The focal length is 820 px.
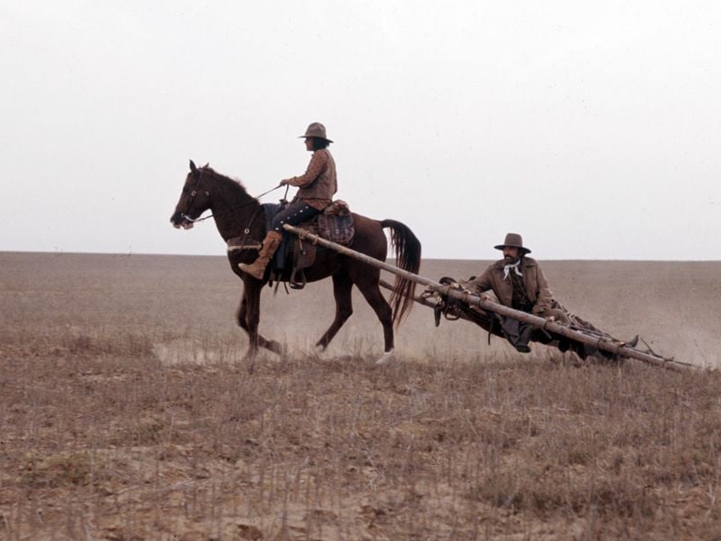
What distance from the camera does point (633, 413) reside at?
6.55 metres

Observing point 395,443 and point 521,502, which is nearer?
point 521,502

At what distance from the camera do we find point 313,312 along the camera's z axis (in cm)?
2259

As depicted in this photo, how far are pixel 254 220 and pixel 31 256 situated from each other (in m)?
72.0

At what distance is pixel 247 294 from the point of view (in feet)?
32.2

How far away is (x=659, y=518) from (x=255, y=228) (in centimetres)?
638

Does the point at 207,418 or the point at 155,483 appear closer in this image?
the point at 155,483

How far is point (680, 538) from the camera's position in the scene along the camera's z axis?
4145mm

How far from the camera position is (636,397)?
7.09 metres

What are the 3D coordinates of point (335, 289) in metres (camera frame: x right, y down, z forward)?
(-0.32, 0.24, 10.64)

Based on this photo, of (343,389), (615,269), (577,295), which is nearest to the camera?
(343,389)

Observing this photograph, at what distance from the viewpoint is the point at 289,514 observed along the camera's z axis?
172 inches

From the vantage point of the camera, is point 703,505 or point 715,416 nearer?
point 703,505

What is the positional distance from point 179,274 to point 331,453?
4737 centimetres

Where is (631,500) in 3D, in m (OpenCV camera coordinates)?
(1.48, 1.25, 4.55)

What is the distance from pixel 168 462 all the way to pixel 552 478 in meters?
2.38

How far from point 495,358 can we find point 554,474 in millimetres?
5302

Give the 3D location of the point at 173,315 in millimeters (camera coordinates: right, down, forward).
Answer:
(-4555, 1099, 19908)

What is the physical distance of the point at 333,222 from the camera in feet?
32.1

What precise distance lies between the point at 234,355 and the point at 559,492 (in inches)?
244

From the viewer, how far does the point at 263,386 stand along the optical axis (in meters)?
7.46

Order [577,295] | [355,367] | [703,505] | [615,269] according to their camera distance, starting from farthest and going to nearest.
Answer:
[615,269] > [577,295] > [355,367] > [703,505]

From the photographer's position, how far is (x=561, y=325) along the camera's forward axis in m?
8.78
